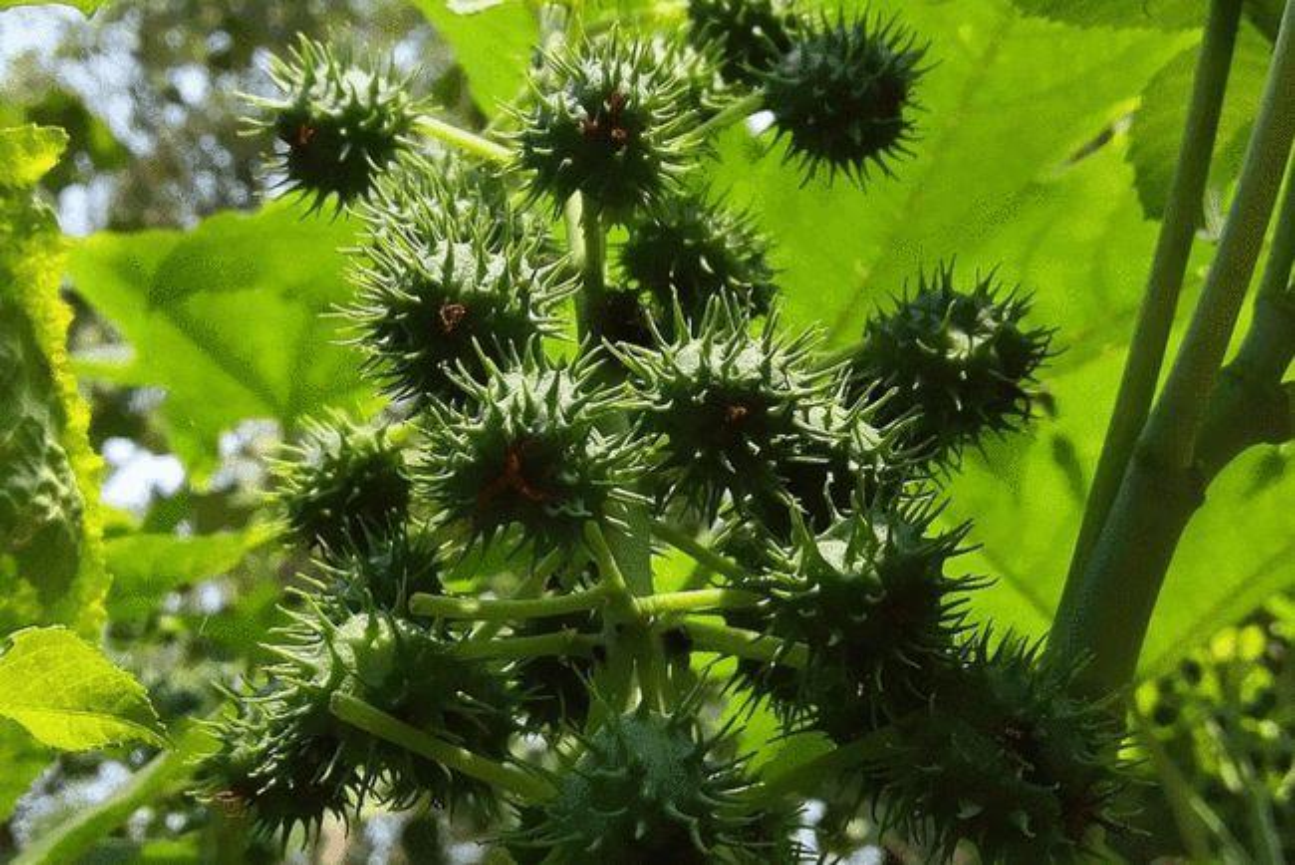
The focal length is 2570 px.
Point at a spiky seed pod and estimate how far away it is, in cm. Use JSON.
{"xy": [401, 694], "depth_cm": 28.2}
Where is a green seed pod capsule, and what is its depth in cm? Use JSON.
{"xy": [449, 282], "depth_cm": 30.4}
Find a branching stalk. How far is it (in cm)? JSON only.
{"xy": [439, 748], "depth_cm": 28.0}
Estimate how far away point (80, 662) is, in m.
0.285
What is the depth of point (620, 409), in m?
0.294
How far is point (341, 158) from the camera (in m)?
0.344
